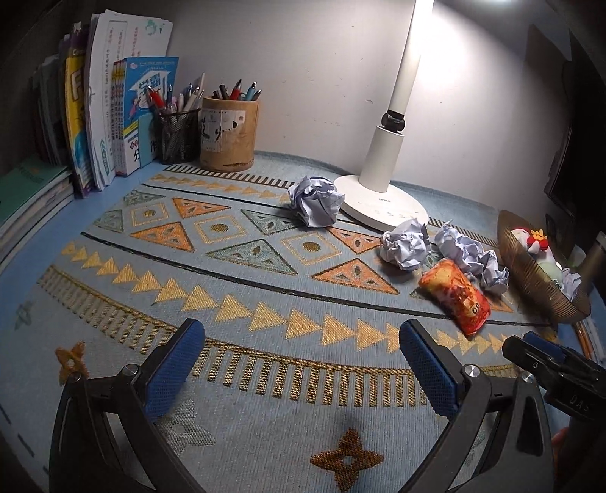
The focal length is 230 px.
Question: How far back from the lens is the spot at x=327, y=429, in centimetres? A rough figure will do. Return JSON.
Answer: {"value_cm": 11}

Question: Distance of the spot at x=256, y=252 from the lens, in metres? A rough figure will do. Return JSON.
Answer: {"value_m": 0.22}

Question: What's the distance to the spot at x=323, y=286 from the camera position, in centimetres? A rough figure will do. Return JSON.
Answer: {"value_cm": 20}

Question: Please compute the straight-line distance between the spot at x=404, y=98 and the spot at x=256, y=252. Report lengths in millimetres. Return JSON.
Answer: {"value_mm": 294}

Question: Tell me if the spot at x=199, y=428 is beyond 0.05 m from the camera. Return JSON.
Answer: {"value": true}

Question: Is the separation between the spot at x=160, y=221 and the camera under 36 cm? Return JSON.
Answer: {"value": true}

